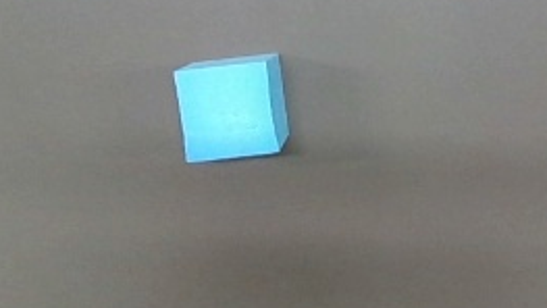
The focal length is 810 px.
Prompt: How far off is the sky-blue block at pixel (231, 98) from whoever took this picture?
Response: ~514 mm.

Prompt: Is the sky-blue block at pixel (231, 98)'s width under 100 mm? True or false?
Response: True.

